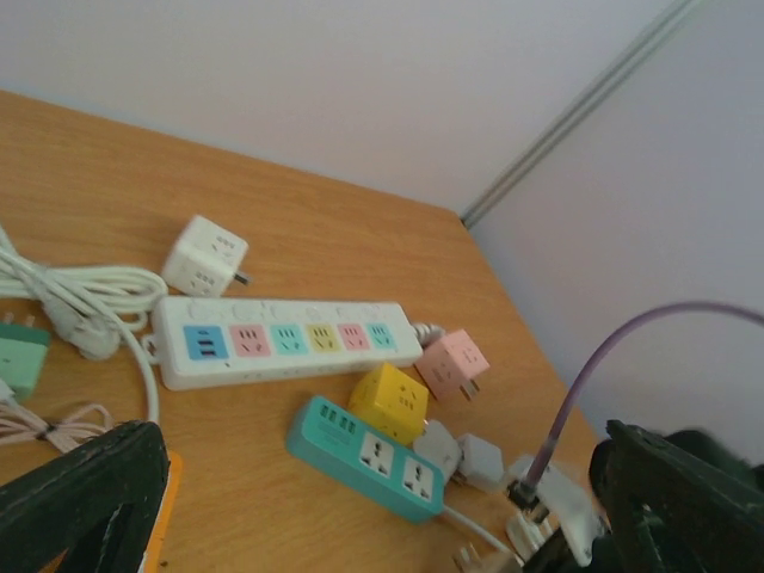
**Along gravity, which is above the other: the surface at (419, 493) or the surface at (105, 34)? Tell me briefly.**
The surface at (105, 34) is higher.

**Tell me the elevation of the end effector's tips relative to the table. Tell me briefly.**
The drop is 29.2cm.

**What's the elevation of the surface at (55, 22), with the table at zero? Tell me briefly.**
It's 8.6cm up.

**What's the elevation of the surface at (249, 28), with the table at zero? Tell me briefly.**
Its height is 16.3cm.

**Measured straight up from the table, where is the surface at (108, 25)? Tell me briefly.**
It's 10.4cm up.

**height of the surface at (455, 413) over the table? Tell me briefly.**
It's 0.0cm up.

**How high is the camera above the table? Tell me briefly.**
The camera is at 36.4cm.

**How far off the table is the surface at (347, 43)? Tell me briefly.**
It's 19.9cm up.

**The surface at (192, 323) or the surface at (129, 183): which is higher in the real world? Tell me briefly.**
The surface at (192, 323) is higher.

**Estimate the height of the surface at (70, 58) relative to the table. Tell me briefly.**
It's 5.4cm up.

